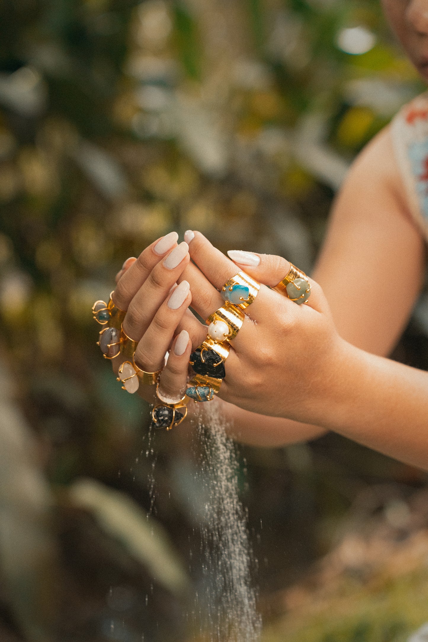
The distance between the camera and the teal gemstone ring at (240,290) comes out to 447 mm.
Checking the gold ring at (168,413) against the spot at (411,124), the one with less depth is the gold ring at (168,413).
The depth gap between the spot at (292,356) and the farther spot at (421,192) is 206 mm.
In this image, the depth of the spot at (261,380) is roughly 473 mm.
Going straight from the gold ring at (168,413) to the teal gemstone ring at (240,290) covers 98 mm.
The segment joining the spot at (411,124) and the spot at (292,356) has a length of 319 mm.
